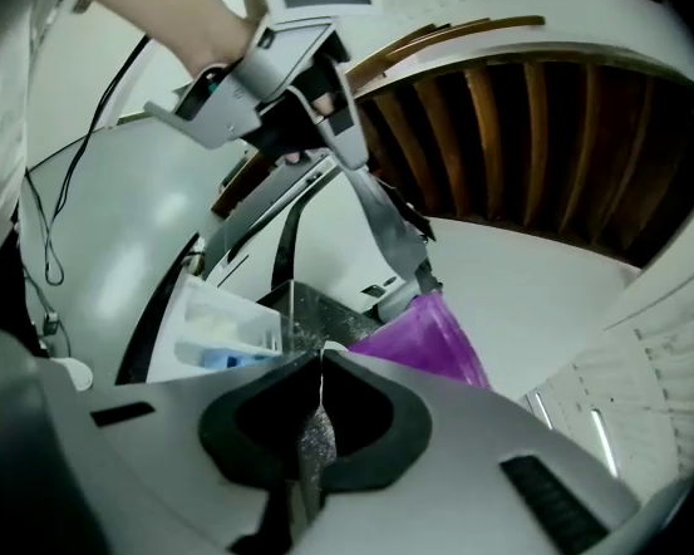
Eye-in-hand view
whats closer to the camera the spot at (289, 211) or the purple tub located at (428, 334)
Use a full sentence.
Depth-wise, of the spot at (289, 211) and the purple tub located at (428, 334), the nearer is the purple tub located at (428, 334).
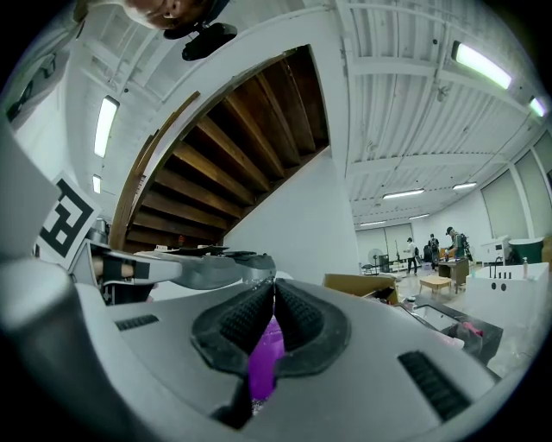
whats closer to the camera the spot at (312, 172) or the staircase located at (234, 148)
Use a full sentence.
Depth-wise, of the spot at (312, 172) and the staircase located at (234, 148), the nearer is the staircase located at (234, 148).
